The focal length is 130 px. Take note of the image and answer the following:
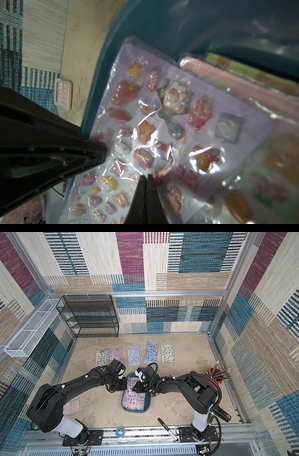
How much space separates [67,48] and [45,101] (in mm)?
263

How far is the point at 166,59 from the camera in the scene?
0.253 feet

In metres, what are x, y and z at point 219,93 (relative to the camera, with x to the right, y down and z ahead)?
(0.036, -0.009, 0.066)

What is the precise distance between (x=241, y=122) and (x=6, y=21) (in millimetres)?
609

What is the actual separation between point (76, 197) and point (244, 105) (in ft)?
0.480

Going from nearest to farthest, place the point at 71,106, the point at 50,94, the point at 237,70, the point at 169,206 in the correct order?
the point at 237,70, the point at 169,206, the point at 71,106, the point at 50,94

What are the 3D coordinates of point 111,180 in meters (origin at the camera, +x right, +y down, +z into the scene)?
(-0.033, 0.056, 0.110)

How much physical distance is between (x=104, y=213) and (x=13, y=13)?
56.6cm

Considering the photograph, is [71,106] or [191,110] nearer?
[191,110]

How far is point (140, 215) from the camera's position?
6.1 centimetres

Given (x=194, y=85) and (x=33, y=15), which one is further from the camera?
(x=33, y=15)

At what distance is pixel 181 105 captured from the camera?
0.258ft

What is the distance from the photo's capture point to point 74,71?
329 mm

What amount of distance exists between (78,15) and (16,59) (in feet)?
0.953

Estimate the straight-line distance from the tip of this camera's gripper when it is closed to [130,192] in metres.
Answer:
0.020

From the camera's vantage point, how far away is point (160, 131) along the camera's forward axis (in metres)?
0.090

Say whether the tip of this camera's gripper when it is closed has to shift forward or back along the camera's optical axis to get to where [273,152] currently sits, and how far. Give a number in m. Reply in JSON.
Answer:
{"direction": "back", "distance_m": 0.037}

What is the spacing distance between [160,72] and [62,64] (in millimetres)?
479

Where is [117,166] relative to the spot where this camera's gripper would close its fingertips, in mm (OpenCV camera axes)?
(-25, -6, 12)

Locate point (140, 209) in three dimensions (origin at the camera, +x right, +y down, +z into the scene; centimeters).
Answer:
(-0.5, 4.6, 6.3)

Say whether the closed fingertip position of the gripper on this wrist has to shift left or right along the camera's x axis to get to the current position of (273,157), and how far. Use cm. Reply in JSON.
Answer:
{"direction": "right", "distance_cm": 5.9}

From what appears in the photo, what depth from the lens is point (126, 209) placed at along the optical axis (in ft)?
0.354

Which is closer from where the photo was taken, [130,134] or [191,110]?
[191,110]

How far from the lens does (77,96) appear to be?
1.019ft

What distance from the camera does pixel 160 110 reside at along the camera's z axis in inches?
3.42

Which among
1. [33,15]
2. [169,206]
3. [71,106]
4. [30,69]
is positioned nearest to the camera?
[169,206]

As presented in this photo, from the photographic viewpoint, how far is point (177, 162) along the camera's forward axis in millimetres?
87
